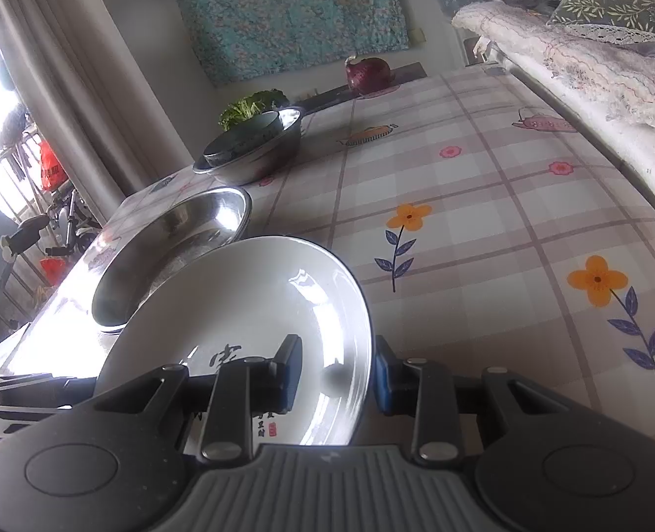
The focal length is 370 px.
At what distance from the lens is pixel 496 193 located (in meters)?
0.247

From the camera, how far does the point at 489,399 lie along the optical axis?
2.95 inches

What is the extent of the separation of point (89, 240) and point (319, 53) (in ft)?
6.051

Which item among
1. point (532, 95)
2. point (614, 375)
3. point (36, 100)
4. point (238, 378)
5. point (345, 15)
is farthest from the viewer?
point (345, 15)

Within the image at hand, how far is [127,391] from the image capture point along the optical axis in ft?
0.251

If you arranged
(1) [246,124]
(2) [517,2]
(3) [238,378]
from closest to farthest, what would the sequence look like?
(3) [238,378] < (1) [246,124] < (2) [517,2]

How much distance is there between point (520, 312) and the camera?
6.73 inches

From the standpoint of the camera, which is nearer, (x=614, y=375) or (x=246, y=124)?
(x=614, y=375)

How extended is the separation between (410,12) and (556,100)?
177.7 cm

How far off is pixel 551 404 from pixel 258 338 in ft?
0.473

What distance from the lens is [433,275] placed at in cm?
21.7

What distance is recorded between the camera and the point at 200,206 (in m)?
0.369

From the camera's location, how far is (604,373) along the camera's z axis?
0.410 feet

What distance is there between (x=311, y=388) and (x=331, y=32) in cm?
210.8

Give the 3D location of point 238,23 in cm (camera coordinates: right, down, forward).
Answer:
(-52.2, -140.1, 175.0)

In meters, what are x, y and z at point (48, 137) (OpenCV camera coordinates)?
(-1.328, -0.602, 1.296)

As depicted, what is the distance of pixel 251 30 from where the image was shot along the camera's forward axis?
1.776m

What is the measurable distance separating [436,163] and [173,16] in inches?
88.56

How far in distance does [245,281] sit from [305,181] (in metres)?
0.213

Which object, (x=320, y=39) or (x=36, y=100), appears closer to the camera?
(x=36, y=100)

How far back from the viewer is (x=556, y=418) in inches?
2.31

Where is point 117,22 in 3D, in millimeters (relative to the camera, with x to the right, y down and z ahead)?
(-1042, -1192, 1297)

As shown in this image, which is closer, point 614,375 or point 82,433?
point 82,433
